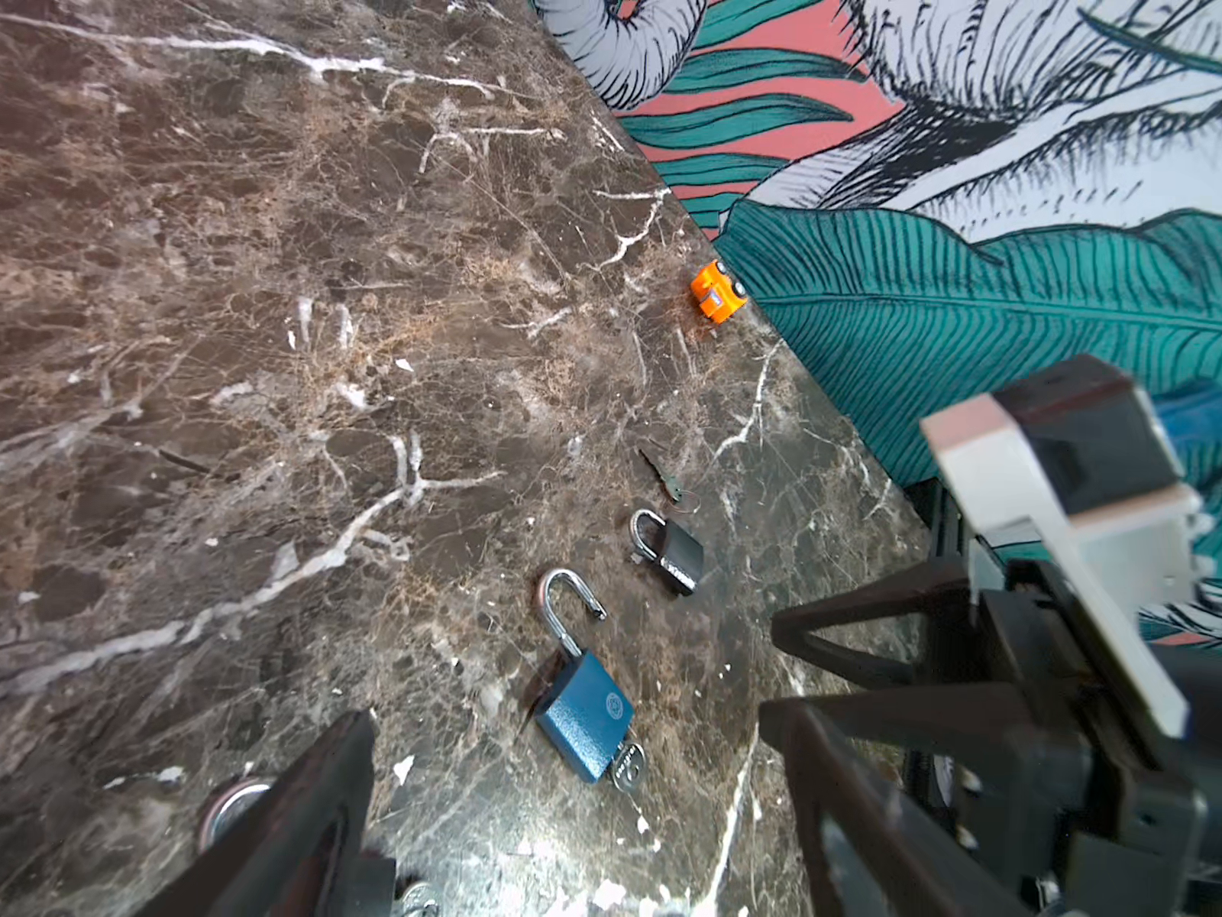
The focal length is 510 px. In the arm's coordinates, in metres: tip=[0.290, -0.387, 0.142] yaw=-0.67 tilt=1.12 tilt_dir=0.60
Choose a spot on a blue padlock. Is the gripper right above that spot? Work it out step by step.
Blue padlock: at (586, 711)
Going straight down, the gripper lands at: (378, 769)
Gap right in the image ≈ 0.078 m
Gap up in the image ≈ 0.020 m
Image right, in the arm's axes = (cos(yaw), sin(yaw)) = (cos(-0.67), sin(-0.67)) = (0.784, -0.621)
Image up, in the arm's axes = (-sin(yaw), cos(yaw)) = (0.621, 0.784)
Move = gap right × image right + gap up × image up = 0.078 × (0.784, -0.621) + 0.020 × (0.621, 0.784) = (0.074, -0.033) m
Goal = tip + move = (0.290, -0.387) + (0.074, -0.033) = (0.364, -0.420) m
Distance to move = √(0.074² + (-0.033)²) = 0.081 m
Lined up (within 0.02 m)? 0.081 ≥ 0.02, so no
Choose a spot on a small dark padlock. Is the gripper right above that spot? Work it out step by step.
Small dark padlock: at (677, 552)
Going straight down, the gripper lands at: (378, 769)
Gap right in the image ≈ 0.143 m
Gap up in the image ≈ 0.100 m
Image right, in the arm's axes = (cos(yaw), sin(yaw)) = (cos(-0.67), sin(-0.67)) = (0.784, -0.621)
Image up, in the arm's axes = (-sin(yaw), cos(yaw)) = (0.621, 0.784)
Move = gap right × image right + gap up × image up = 0.143 × (0.784, -0.621) + 0.100 × (0.621, 0.784) = (0.174, -0.010) m
Goal = tip + move = (0.290, -0.387) + (0.174, -0.010) = (0.464, -0.397) m
Distance to move = √(0.174² + (-0.010)²) = 0.174 m
Lined up (within 0.02 m)? 0.174 ≥ 0.02, so no
